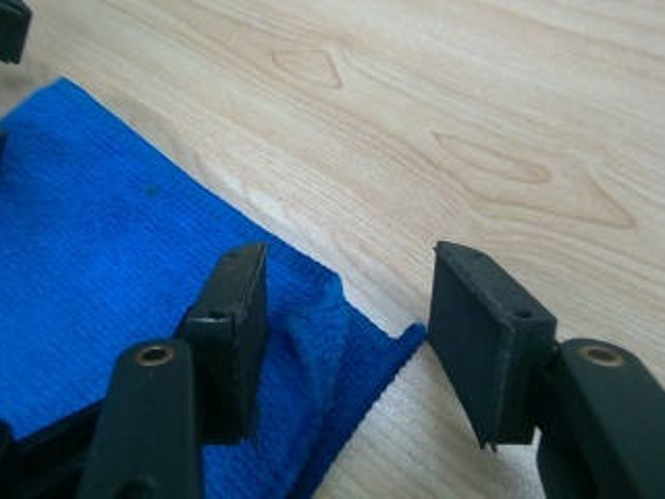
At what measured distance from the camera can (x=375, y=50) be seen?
164 mm

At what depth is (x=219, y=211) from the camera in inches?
4.76

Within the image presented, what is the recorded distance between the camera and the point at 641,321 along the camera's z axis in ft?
0.381

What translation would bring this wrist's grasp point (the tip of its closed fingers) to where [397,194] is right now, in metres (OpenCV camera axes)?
(0.016, -0.023, 0.024)

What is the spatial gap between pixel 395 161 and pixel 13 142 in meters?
0.120

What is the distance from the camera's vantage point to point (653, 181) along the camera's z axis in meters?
0.133

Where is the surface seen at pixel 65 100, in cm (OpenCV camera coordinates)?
(-8.7, -4.8, 14.3)

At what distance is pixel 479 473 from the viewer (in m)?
0.104

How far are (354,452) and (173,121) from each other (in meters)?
0.121

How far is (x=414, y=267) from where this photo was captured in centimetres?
12.6

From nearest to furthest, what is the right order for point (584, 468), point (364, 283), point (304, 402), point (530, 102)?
point (584, 468) < point (304, 402) < point (364, 283) < point (530, 102)

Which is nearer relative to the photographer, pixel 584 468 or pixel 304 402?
pixel 584 468

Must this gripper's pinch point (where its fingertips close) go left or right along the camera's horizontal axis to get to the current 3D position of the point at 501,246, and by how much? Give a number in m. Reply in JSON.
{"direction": "right", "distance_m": 0.043}

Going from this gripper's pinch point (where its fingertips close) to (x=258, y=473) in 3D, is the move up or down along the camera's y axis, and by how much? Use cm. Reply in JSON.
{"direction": "down", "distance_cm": 3.6}

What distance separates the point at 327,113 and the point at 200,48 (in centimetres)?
6.1

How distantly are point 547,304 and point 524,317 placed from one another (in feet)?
0.183

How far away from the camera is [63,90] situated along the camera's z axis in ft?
0.470

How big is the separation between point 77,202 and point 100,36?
0.088 m

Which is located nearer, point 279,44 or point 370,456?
point 370,456

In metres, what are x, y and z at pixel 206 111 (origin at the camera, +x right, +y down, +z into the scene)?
(-0.044, -0.049, 0.157)

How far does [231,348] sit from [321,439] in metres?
0.042

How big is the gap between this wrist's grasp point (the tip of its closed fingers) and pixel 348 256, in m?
0.017

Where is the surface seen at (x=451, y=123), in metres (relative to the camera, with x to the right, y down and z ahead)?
(0.038, -0.041, 0.147)

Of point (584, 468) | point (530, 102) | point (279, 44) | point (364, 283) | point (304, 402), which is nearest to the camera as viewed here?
point (584, 468)

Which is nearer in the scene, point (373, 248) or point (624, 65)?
point (373, 248)

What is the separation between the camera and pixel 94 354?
0.107 m

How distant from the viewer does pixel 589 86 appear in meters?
0.150
